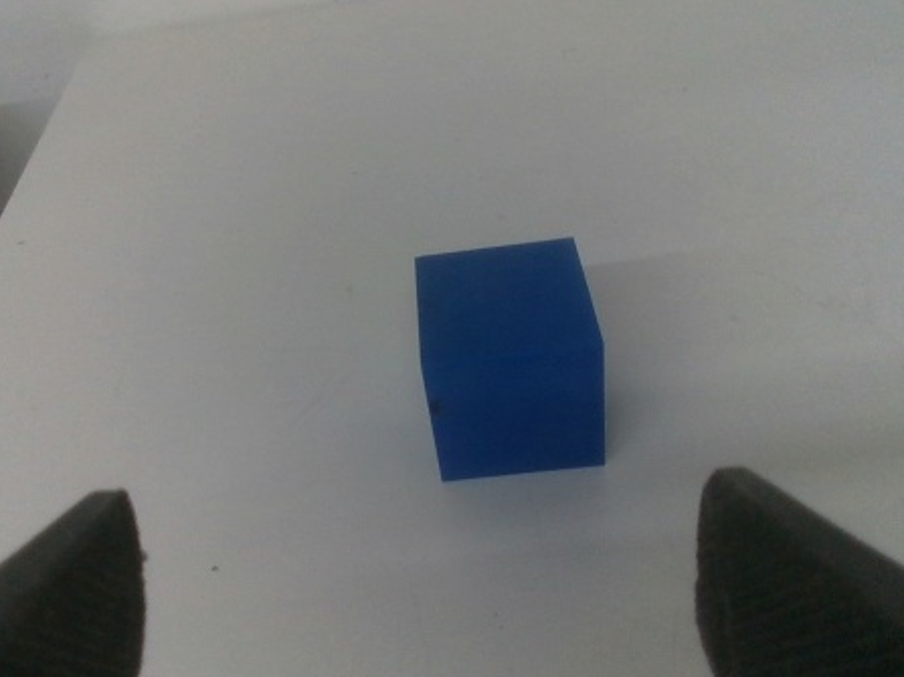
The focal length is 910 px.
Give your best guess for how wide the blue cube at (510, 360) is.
5 centimetres.
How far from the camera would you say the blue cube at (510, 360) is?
23 centimetres.
